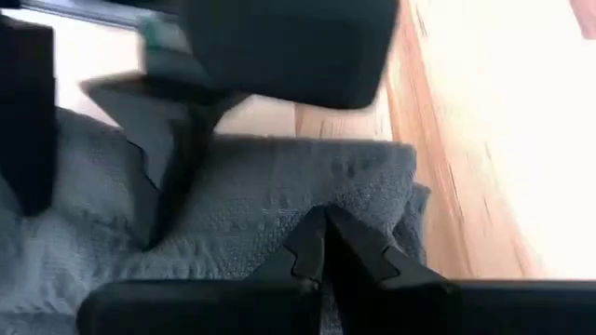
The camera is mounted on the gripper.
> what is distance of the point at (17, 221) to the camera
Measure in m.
0.121 metres
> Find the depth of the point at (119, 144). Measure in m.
0.114 metres
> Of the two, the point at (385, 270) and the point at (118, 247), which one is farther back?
the point at (118, 247)
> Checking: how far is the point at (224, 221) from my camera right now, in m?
0.115 metres
